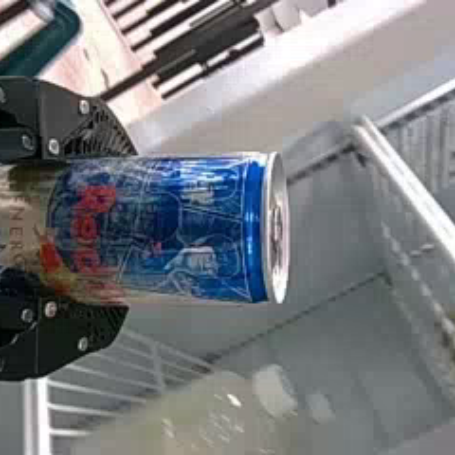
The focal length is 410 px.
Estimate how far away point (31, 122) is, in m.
0.128
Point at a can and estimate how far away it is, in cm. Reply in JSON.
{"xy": [116, 232], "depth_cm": 12.7}
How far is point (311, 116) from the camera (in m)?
0.292
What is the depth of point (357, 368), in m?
0.544
